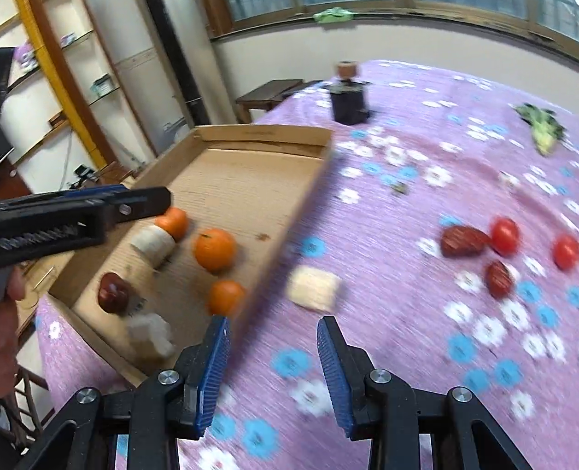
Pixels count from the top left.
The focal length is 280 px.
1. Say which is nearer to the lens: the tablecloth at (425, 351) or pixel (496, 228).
the tablecloth at (425, 351)
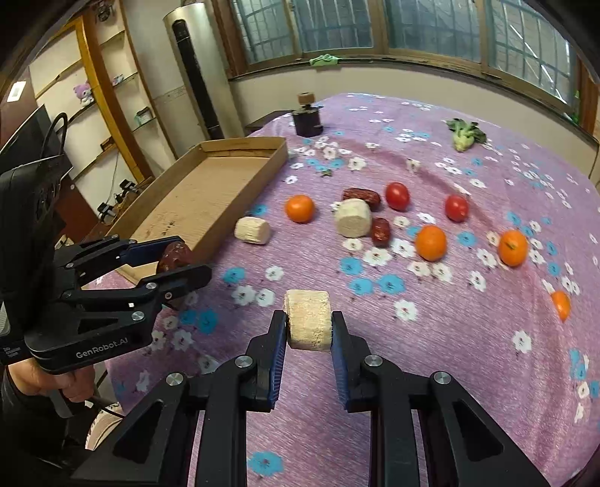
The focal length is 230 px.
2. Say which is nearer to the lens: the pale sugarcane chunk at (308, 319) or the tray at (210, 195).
the pale sugarcane chunk
